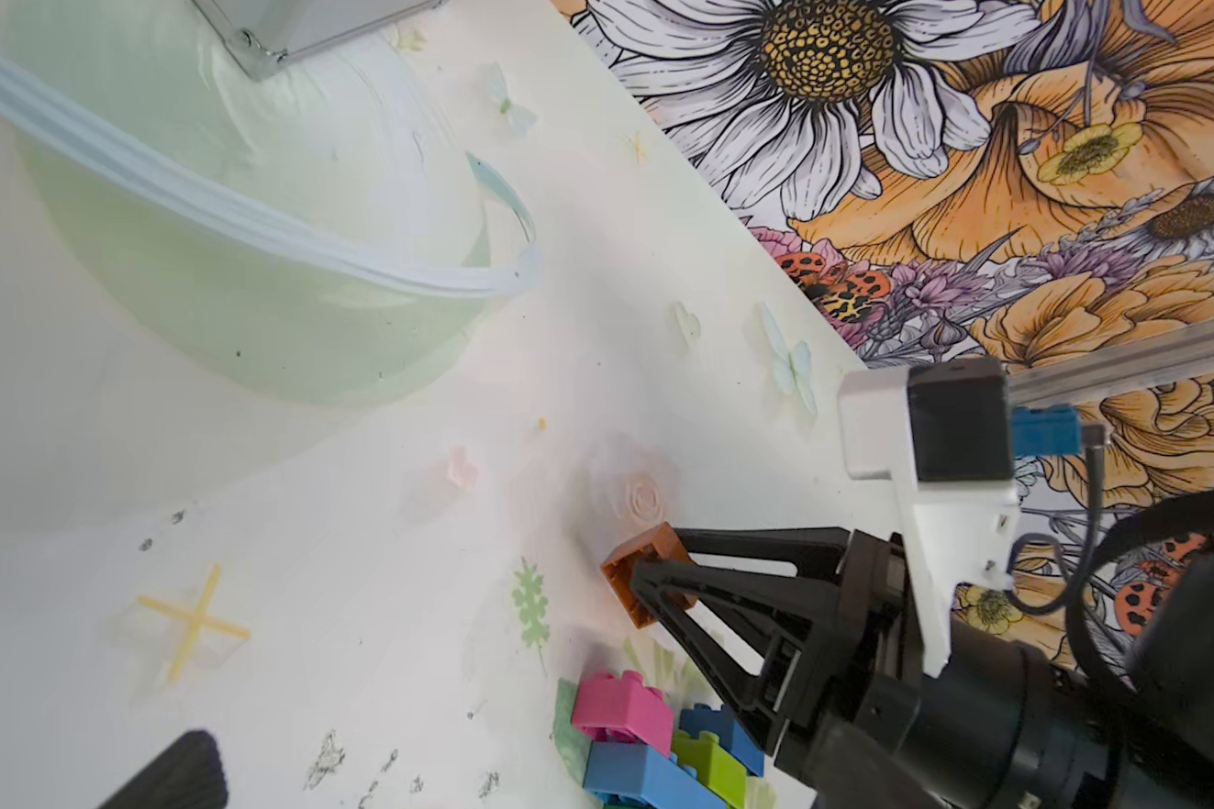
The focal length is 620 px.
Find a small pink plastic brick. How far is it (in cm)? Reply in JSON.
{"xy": [622, 713], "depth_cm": 26.1}
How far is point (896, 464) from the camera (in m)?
0.203
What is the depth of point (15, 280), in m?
0.174
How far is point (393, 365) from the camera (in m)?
0.258
